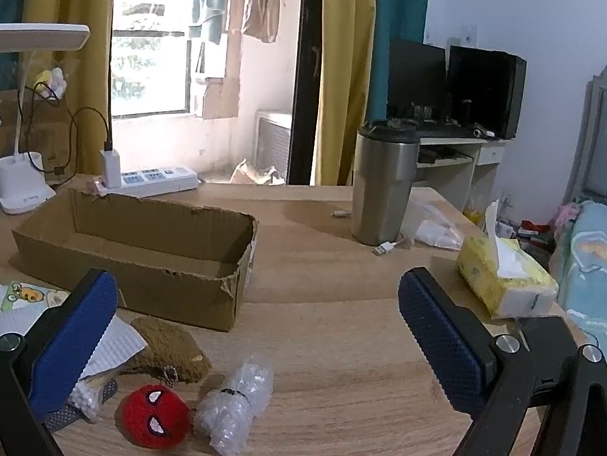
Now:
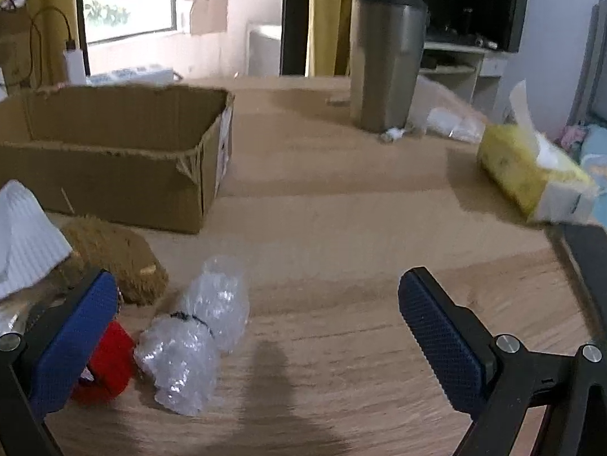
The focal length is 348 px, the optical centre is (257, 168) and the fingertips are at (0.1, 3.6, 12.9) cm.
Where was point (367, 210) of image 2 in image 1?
[360, 315]
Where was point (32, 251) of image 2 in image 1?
[114, 343]
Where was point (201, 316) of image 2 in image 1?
[243, 391]
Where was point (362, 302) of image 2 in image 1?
[351, 384]
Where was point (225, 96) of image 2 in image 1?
[251, 222]
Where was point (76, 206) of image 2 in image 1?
[130, 304]
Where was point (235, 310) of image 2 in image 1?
[265, 389]
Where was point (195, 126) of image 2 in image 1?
[225, 242]
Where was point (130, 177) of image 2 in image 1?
[182, 289]
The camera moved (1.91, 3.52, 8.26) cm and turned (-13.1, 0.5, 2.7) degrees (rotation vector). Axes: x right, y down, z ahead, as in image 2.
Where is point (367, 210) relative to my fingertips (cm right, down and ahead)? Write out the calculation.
In image 1: (360, 315)
Lens distortion: too large to triangulate
Depth by eye ≈ 27.0 cm
Right of the camera ≈ 8.9 cm
Down from the camera ≈ 3.4 cm
From the fingertips = (right, down, depth) - fingertips = (8.9, 3.4, 27.0) - (0.1, 3.6, 12.9) = (8.8, -0.2, 14.1) cm
Between the fingers? no
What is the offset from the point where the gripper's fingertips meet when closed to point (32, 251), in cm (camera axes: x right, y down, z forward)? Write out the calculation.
In image 1: (114, 343)
Lens distortion: too large to triangulate
Depth by eye ≈ 15.3 cm
Right of the camera ≈ -11.9 cm
Down from the camera ≈ 4.4 cm
From the fingertips = (right, down, depth) - fingertips = (-11.9, 4.4, 15.3) - (0.1, 3.6, 12.9) = (-12.0, 0.8, 2.4) cm
Between the fingers? no
